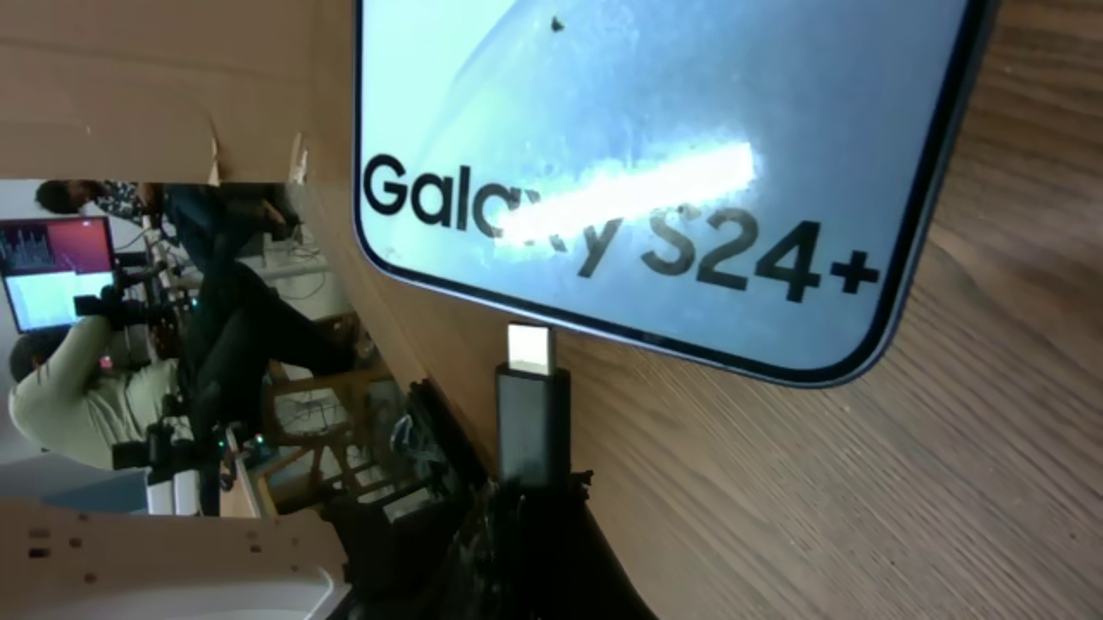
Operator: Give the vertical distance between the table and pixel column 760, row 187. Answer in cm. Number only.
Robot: 19.9
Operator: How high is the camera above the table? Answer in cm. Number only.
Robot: 25.5
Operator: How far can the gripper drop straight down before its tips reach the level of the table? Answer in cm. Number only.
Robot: 20.1
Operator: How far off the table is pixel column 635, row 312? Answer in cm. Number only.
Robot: 20.4
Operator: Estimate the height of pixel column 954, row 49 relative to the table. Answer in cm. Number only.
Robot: 19.2
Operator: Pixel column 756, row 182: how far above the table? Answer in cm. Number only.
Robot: 19.9
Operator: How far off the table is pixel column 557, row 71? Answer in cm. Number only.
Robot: 20.9
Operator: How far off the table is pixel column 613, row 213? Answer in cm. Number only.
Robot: 20.5
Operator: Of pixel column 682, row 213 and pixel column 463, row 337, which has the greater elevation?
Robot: pixel column 682, row 213
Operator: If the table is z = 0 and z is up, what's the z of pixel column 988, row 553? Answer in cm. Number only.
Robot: 0.0
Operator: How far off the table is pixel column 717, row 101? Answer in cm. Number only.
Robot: 20.1
